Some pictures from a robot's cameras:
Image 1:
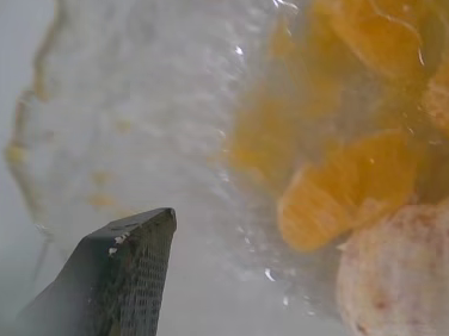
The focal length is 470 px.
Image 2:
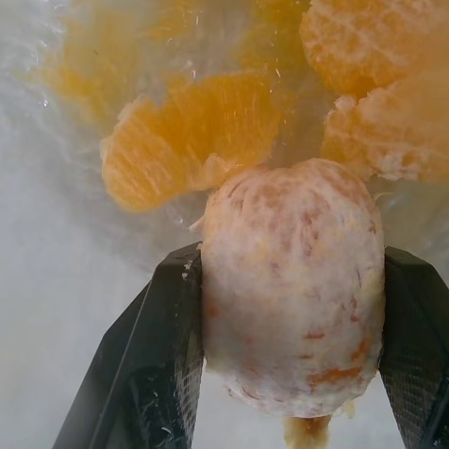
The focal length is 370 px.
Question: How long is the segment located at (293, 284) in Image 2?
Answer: 5.2 cm

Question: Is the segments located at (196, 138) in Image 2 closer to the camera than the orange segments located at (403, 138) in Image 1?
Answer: yes

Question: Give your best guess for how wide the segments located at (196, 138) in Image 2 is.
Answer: 2.3 cm

